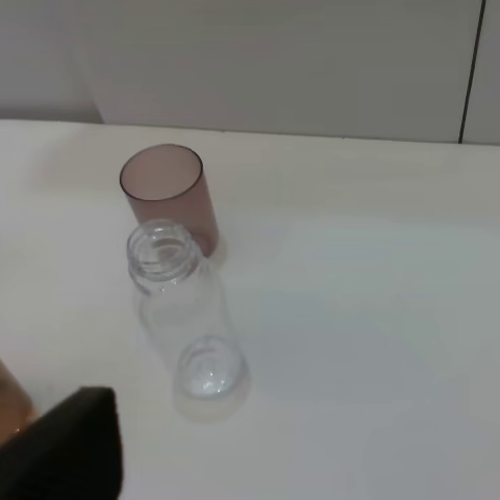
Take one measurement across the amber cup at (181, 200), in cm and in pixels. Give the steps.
Actual size ≈ 6.2 cm
Edge pixels: (134, 211), (209, 194)
Size in pixels = sqrt((209 - 134)^2 + (211 - 194)^2) = 77 px
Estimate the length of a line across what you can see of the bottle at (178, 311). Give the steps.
Actual size ≈ 5.4 cm
Edge pixels: (143, 322), (223, 298)
Size in pixels = sqrt((223 - 143)^2 + (322 - 298)^2) = 84 px
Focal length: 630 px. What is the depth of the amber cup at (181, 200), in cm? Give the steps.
Distance = focal length * actual size / size in pixels = 630 * 6.2 / 77 = 50.7 cm
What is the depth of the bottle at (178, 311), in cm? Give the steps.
Distance = focal length * actual size / size in pixels = 630 * 5.4 / 84 = 40.5 cm
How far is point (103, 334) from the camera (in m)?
0.529
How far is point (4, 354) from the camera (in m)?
0.521
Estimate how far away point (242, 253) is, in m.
0.579
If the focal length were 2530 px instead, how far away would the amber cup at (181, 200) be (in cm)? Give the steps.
Distance = focal length * actual size / size in pixels = 2530 * 6.2 / 77 = 203.7 cm
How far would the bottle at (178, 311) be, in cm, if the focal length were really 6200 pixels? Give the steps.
Distance = focal length * actual size / size in pixels = 6200 * 5.4 / 84 = 398.6 cm
